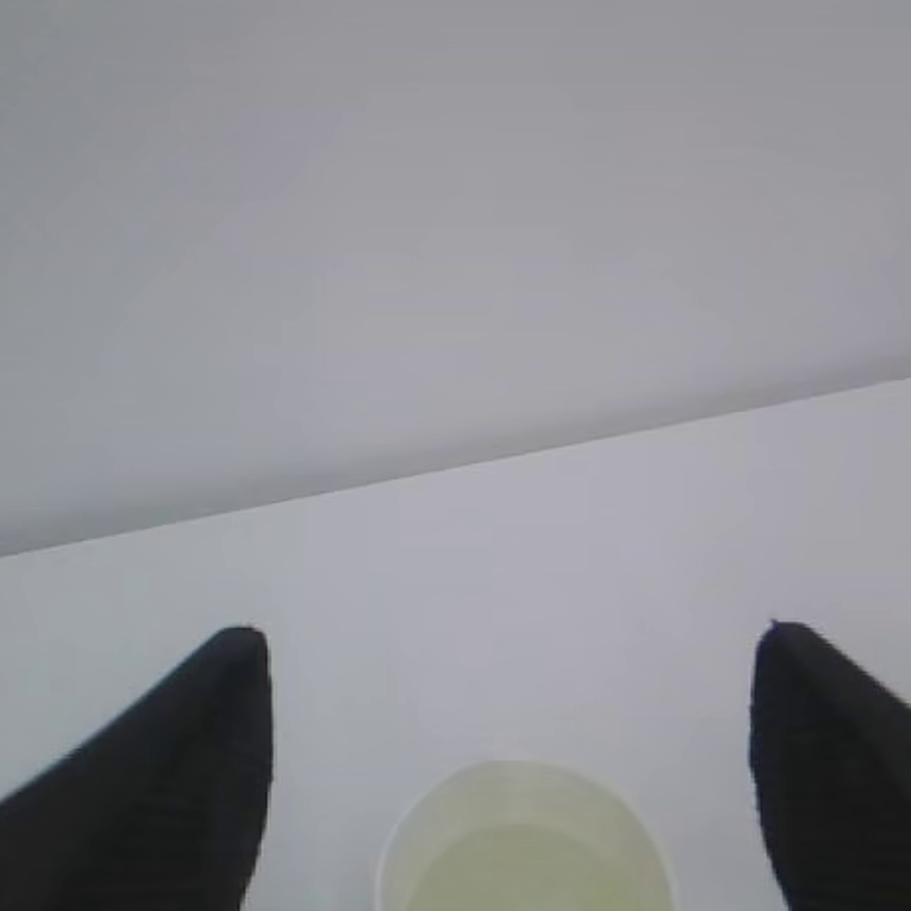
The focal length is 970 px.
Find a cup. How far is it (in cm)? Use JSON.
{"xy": [527, 858], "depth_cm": 26.3}
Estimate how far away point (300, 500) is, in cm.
48.0
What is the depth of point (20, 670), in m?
0.397
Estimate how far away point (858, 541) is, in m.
0.443
